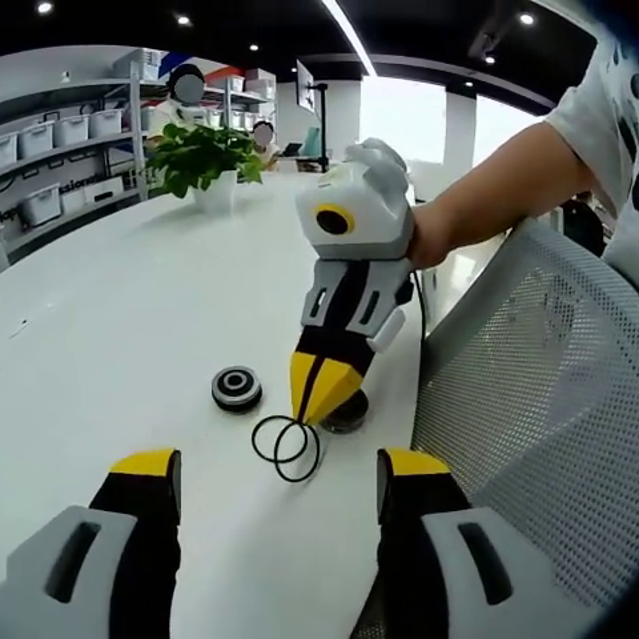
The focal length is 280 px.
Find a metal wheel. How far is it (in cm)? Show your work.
Location: (234, 386)
Endpoints: (212, 389), (261, 389)
Size in pixels = 261 - 212 = 49 px
Physical size ≈ 4.2 cm
Depth = focal length * physical size / size in pixels = 280 * 4.2 / 49 = 24.0 cm
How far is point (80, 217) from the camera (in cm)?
186.2
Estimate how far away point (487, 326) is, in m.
0.232
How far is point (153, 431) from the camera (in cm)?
21.1
